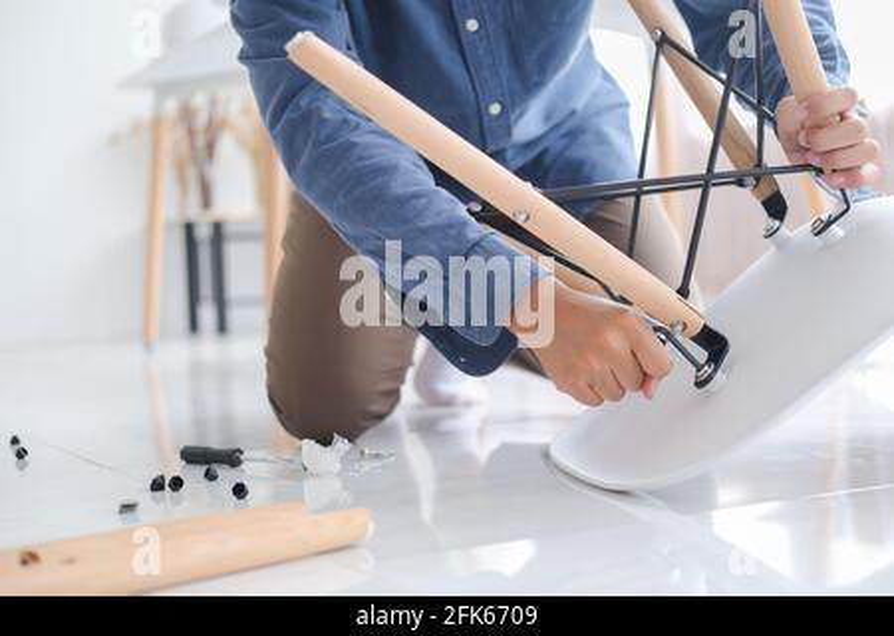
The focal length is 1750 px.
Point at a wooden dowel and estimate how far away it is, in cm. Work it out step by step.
Location: (491, 179)
Edge pixels: (293, 40), (698, 330)
Size in pixels = sqrt((698 - 293)**2 + (330 - 40)**2) = 498 px
Real size ~ 32.7 cm
Distance from the camera = focal length * real size / size in pixels = 1750 * 32.7 / 498 = 114.9 cm
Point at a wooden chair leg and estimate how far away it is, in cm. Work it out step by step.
Location: (155, 225)
Edge pixels: (149, 344), (159, 112)
Size in pixels = sqrt((159 - 149)**2 + (344 - 112)**2) = 232 px
Real size ~ 40.9 cm
Distance from the camera = focal length * real size / size in pixels = 1750 * 40.9 / 232 = 308.5 cm
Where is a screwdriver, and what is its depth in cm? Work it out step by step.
Location: (223, 456)
Edge pixels: (181, 454), (293, 462)
Size in pixels = sqrt((293 - 181)**2 + (462 - 454)**2) = 112 px
Real size ~ 10.0 cm
Distance from the camera = focal length * real size / size in pixels = 1750 * 10.0 / 112 = 156.2 cm
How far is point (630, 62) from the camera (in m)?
2.878
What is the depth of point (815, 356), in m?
1.249
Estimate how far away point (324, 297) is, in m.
1.775
